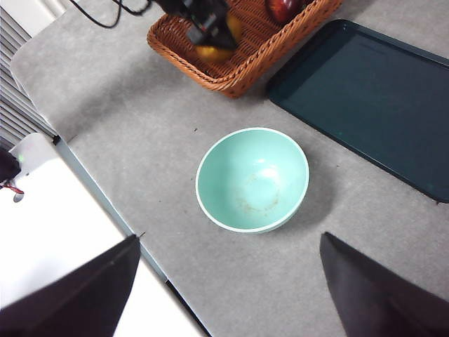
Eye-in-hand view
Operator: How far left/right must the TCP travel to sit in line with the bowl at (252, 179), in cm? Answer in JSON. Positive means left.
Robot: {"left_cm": -2.7}
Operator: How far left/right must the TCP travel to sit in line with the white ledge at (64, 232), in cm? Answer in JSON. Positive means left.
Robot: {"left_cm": 22.3}
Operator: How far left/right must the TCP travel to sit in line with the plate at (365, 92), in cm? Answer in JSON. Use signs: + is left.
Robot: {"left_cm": -16.8}
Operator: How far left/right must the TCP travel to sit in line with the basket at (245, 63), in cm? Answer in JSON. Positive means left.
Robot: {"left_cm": -1.9}
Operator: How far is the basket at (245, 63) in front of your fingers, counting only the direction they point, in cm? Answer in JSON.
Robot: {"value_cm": 30.8}
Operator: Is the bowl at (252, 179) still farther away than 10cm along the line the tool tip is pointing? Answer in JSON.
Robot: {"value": true}
